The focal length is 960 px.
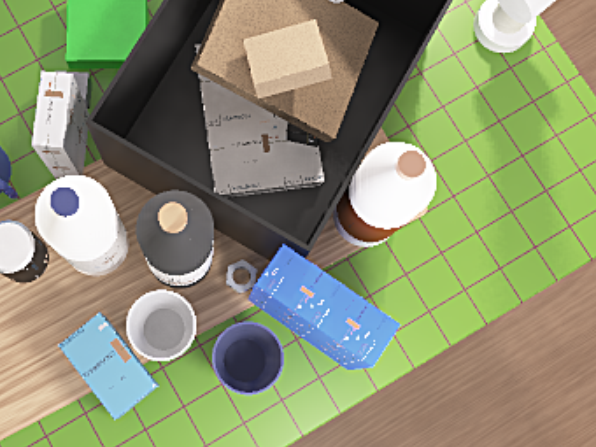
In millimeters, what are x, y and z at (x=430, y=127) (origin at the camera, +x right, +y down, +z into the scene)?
(184, -137, 1371)

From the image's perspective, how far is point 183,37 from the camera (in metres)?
1.32

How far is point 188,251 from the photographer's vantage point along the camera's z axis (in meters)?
1.05

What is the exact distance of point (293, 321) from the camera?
3.929 ft

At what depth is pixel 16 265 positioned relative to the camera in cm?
116.2

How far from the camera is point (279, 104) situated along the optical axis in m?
1.23

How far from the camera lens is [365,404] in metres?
2.10

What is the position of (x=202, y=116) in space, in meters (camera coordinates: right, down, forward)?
(-0.135, -0.150, 1.338)

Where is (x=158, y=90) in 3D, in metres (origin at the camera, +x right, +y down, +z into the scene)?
(-0.197, -0.188, 1.338)

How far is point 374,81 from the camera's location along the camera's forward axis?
137.0 centimetres

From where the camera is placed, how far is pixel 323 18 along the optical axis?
1264 millimetres

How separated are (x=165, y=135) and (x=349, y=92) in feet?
0.86

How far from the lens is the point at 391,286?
4.357 ft
